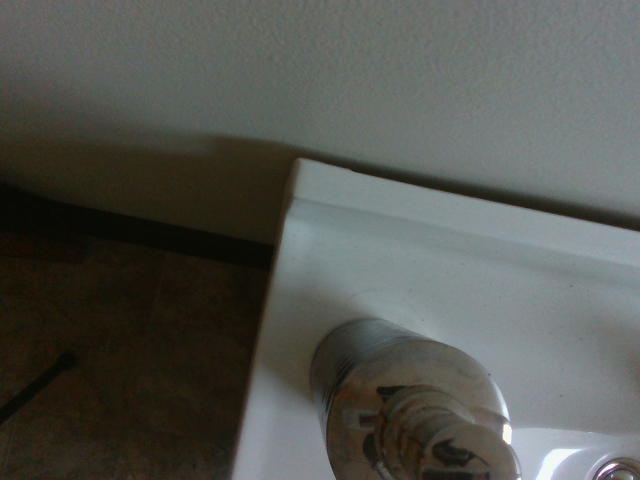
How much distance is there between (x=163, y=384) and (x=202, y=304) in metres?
0.167

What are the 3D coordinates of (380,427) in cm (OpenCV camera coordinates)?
(1.8, 5.9, 18.4)

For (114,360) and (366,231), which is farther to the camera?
(114,360)

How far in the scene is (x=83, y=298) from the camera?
3.851 feet

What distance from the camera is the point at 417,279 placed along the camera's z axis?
346 millimetres

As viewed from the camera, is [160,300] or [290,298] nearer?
[290,298]

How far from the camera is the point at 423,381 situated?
0.197 m

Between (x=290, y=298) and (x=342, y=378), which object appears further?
(x=290, y=298)

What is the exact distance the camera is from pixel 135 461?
1159mm

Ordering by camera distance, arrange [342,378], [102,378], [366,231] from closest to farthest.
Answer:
[342,378], [366,231], [102,378]

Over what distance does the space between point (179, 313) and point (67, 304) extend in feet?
0.696

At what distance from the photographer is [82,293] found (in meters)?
1.175

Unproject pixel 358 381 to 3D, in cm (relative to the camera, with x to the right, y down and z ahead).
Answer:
(1.2, 4.9, 20.4)

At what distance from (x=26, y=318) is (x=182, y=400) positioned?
336 mm

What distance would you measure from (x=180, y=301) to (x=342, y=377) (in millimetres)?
1012

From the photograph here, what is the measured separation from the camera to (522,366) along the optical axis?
34.9 centimetres

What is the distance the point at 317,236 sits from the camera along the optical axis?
340mm

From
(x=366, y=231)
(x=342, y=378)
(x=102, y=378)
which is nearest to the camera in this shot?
(x=342, y=378)

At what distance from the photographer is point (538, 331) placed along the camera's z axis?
1.149 feet

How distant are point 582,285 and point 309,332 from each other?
15.9 cm

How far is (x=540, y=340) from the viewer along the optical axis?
0.350m

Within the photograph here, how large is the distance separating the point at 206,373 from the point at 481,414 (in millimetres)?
1039

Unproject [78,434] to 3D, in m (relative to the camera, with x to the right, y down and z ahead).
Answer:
(-0.458, 0.378, 1.155)
